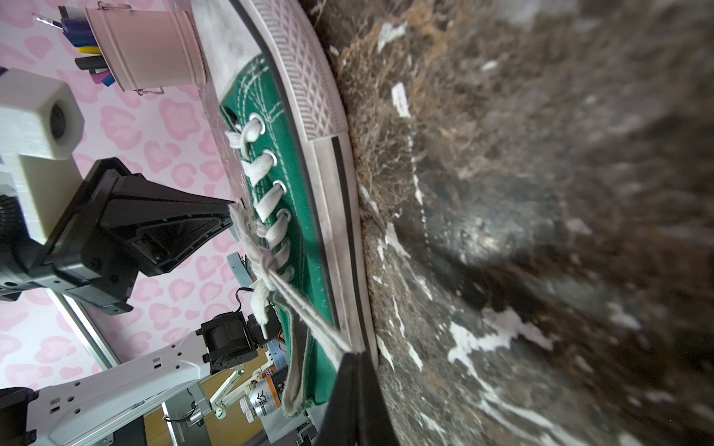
- Judging from the image, how far is the small bottle located at (x=263, y=400) from the surface at (x=311, y=128)?
- about 0.937m
- Judging from the image, how far is the surface at (x=274, y=236) from the surface at (x=363, y=213)?
- about 0.055m
- Judging from the image, how far is the surface at (x=468, y=114) from the surface at (x=196, y=420)?
- about 1.221m
- Judging from the image, how far is the surface at (x=171, y=32) from the surface at (x=305, y=125)?
- about 0.409m
- I'd like the distance from the camera to the small bottle located at (x=263, y=400).
- about 0.800m
- What is the depth value of the surface at (x=274, y=236)?
- about 0.147m
